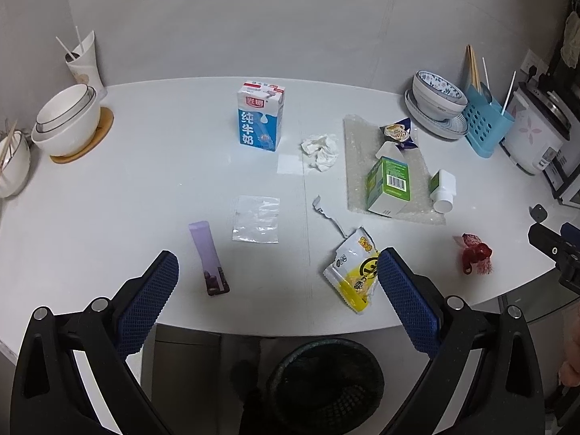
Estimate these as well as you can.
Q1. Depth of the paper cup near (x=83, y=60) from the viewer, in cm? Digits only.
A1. 40.3

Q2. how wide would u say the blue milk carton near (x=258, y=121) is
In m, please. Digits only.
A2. 0.069

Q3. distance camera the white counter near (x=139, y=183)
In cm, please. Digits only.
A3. 36.0

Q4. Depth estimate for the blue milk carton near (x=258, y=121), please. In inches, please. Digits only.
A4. 14.8

